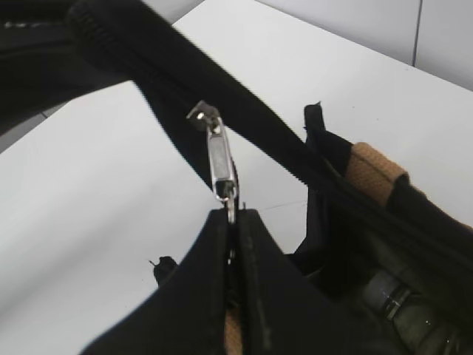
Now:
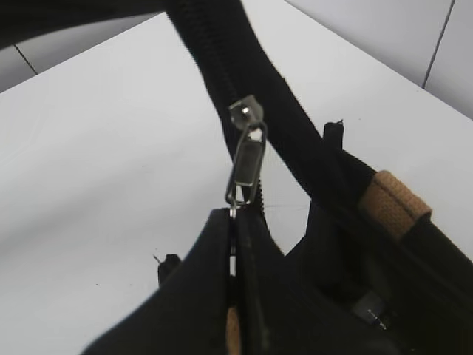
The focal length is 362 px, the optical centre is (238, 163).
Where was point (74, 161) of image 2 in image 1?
[89, 191]
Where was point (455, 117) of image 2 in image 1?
[448, 89]
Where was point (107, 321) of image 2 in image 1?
hidden
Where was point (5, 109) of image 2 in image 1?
[20, 153]
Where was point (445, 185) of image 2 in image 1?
[446, 157]
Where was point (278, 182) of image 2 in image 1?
[282, 180]
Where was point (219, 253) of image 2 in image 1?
on the gripper
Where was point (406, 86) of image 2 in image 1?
[395, 67]
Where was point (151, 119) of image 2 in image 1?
[154, 140]
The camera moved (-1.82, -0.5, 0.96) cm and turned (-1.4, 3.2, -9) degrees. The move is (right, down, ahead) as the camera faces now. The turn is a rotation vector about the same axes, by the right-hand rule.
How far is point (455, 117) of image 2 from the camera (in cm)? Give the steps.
In image 1: (448, 89)
Lens distortion: small
Corrected for the turn = (448, 89) rotated by (1.4, -3.2, 9) degrees = (432, 114)
Parallax in x = 432 - 455 = -23 px
Pixels from centre = 432 - 238 = 194 px
Depth = (focal length · move right - pixels from centre · move ahead) / parallax = (362 · (-1.82) - 194 · 0.96) / (-23) = (-658.84 - 186.24) / (-23) = -845.08 / (-23) = 36.7 cm
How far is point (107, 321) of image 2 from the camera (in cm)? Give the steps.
In image 1: hidden, so can't triangulate
Depth by eye ≈ 32.3 cm
